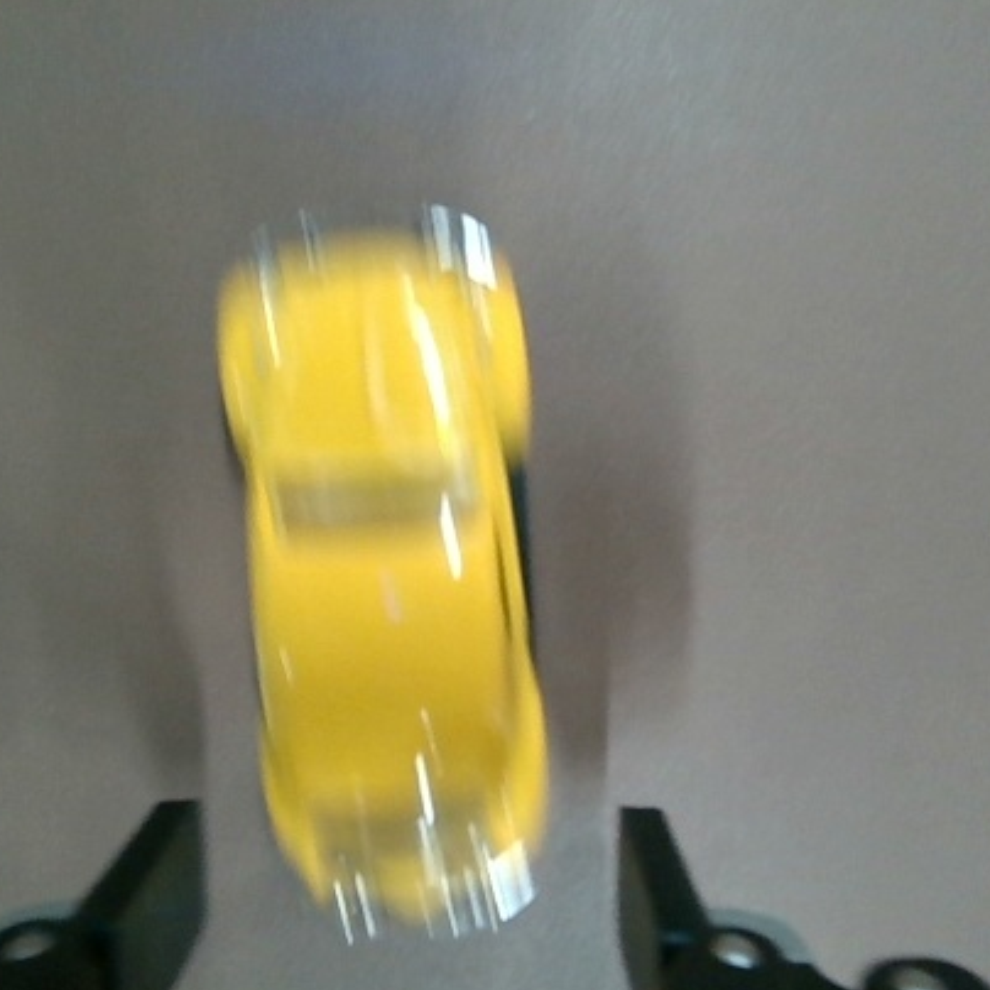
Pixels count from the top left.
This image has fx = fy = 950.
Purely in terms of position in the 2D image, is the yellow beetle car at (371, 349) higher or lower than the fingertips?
higher
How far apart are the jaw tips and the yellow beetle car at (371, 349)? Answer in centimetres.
8.9 centimetres
